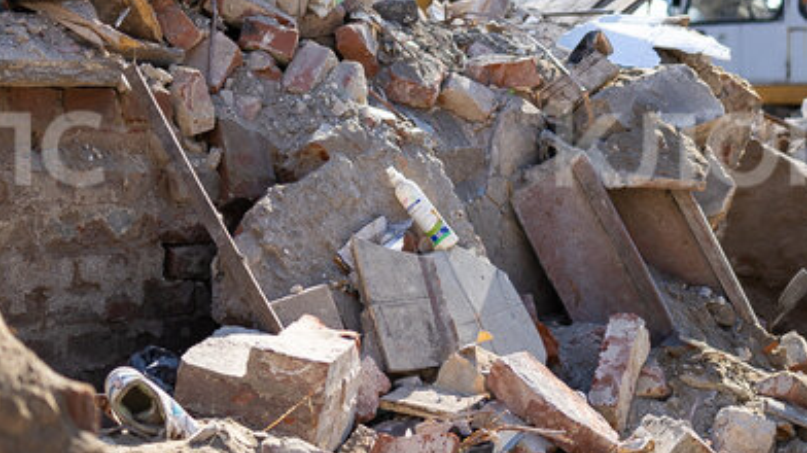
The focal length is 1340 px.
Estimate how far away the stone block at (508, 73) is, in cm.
670.3
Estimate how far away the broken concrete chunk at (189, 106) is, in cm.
557.0
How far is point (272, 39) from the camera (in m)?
6.00
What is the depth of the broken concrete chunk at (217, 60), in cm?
583.2
